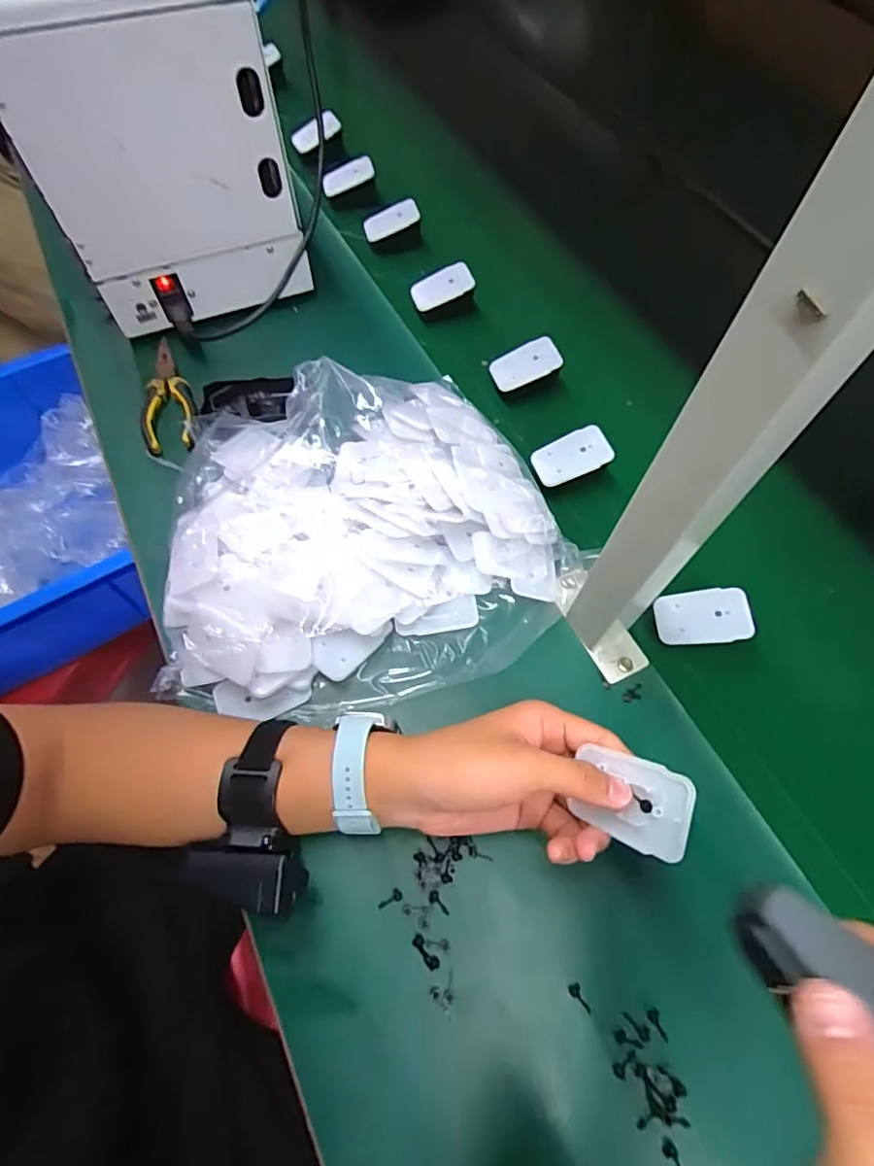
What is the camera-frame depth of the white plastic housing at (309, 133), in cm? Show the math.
Edges: (294, 149), (338, 119)
Physical size across the view ≈ 7.6 cm
Size in the image = sqrt((338 - 294)^2 + (149 - 119)^2) = 53 px
Focal length ≈ 540 px
Depth = focal length * physical size / size in the image = 540 * 7.6 / 53 = 77.4 cm
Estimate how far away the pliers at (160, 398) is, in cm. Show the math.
Edges: (165, 339), (155, 458)
Physical size across the view ≈ 12.1 cm
Size in the image = sqrt((165 - 155)^2 + (458 - 339)^2) = 119 px
Depth = focal length * physical size / size in the image = 540 * 12.1 / 119 = 54.9 cm
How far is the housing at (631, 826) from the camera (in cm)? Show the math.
Edges: (567, 800), (688, 841)
Physical size across the view ≈ 6.9 cm
Size in the image = sqrt((688 - 567)^2 + (841 - 800)^2) = 128 px
Depth = focal length * physical size / size in the image = 540 * 6.9 / 128 = 29.1 cm
